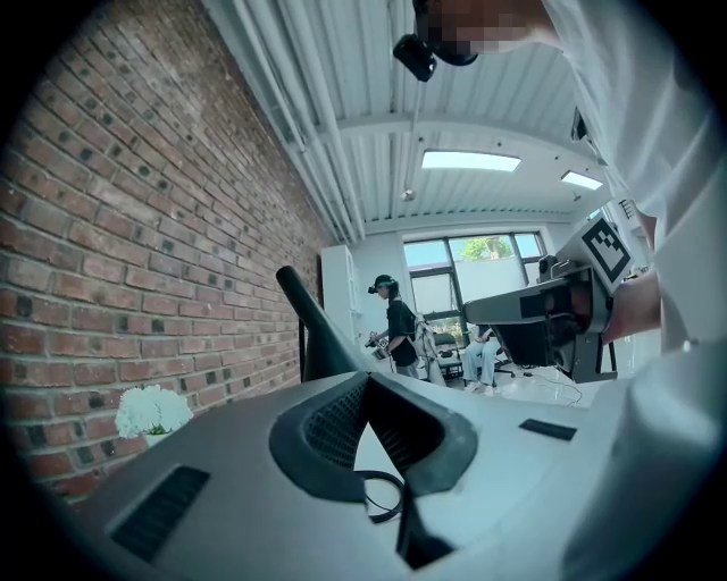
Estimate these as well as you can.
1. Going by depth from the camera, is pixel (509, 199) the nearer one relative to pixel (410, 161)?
No
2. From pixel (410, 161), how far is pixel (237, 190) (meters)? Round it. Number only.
1.9
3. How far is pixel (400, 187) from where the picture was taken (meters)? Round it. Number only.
2.2
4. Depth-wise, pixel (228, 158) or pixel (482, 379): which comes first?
pixel (228, 158)
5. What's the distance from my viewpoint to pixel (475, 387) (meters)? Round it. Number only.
2.0
